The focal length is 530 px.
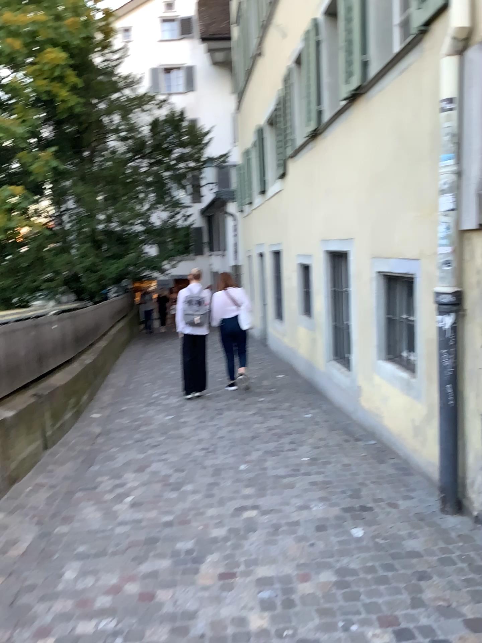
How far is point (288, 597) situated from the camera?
8.25ft

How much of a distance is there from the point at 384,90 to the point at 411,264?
1449mm

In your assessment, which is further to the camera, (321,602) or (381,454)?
(381,454)

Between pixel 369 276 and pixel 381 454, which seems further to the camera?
pixel 369 276

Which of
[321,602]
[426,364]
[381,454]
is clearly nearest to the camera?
[321,602]

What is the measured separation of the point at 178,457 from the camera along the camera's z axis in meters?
4.73

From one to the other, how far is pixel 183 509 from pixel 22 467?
1635mm

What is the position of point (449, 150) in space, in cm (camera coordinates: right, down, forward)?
(122, -95, 310)

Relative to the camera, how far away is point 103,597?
2656 millimetres

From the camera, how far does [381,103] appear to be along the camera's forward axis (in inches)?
170

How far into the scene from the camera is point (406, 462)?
4.16 meters

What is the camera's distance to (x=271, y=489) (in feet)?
12.6

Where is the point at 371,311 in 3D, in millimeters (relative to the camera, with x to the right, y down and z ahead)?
(1186, -27, 4816)

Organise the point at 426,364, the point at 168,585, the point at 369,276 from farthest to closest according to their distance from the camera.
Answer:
the point at 369,276
the point at 426,364
the point at 168,585

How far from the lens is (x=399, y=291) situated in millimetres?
4348

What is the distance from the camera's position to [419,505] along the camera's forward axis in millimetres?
3416

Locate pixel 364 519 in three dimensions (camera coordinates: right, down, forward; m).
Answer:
(0.76, 1.25, 3.25)

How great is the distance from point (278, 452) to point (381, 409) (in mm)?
982

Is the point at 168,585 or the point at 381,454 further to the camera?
the point at 381,454

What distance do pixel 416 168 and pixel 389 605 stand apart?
2.71 metres

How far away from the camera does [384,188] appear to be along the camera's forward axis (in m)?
4.34

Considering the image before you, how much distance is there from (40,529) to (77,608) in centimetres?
100

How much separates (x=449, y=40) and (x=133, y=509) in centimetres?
350
